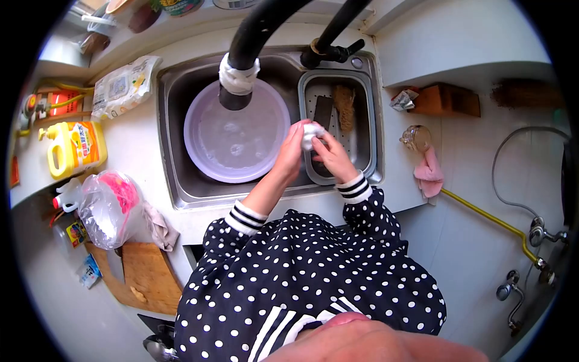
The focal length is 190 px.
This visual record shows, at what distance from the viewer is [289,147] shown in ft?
1.112

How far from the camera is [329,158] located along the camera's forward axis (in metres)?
0.352

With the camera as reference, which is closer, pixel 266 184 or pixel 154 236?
pixel 266 184

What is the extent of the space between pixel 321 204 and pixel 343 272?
269mm

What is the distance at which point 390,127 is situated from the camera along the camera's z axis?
475mm

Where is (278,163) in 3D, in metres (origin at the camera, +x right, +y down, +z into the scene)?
(-0.027, -0.040, 0.347)

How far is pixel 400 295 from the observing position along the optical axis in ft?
0.595

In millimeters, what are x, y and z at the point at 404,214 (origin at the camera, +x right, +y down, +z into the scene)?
(493, 133, 702)

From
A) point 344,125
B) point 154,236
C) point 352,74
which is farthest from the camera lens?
point 344,125

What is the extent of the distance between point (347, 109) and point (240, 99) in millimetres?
393

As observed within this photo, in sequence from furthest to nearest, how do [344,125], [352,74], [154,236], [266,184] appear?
1. [344,125]
2. [352,74]
3. [154,236]
4. [266,184]

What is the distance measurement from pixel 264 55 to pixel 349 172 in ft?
1.305

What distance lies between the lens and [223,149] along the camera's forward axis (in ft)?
1.872

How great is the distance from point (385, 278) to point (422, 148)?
432 millimetres

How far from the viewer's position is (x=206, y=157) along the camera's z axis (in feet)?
1.811

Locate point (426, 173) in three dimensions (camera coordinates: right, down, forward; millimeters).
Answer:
(419, -34, 470)

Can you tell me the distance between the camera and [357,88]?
0.499m

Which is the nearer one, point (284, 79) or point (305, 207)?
point (305, 207)

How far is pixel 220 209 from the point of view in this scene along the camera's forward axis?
1.503ft

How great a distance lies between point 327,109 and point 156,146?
51.8cm

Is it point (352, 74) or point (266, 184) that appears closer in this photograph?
point (266, 184)

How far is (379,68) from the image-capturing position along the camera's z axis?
0.419m

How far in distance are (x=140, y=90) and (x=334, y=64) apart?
1.697 feet
